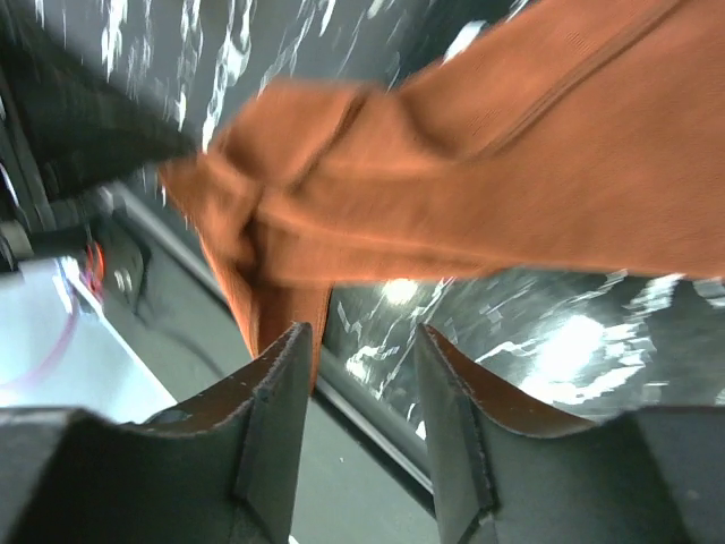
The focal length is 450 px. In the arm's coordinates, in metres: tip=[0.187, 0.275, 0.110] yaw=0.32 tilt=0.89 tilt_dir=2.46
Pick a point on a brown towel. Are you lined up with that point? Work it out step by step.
Brown towel: pixel (562, 146)
Going straight down, the gripper lands at: (471, 288)
Offset right in the image ~ 0.044 m
Offset up in the image ~ 0.068 m
Image right, in the arm's axes = (cos(yaw), sin(yaw)) = (cos(0.32), sin(0.32)) = (0.949, 0.315)
Image up, in the arm's axes = (-sin(yaw), cos(yaw)) = (-0.315, 0.949)
Move = offset right * image right + offset up * image up = 0.044 * (0.949, 0.315) + 0.068 * (-0.315, 0.949) = (0.020, 0.078) m
New position = tip + move = (0.187, 0.275) + (0.020, 0.078) = (0.207, 0.353) m
Distance to move = sqrt(0.020**2 + 0.078**2) = 0.081 m
Lined up (within 0.02 m)? 0.081 >= 0.02, so no
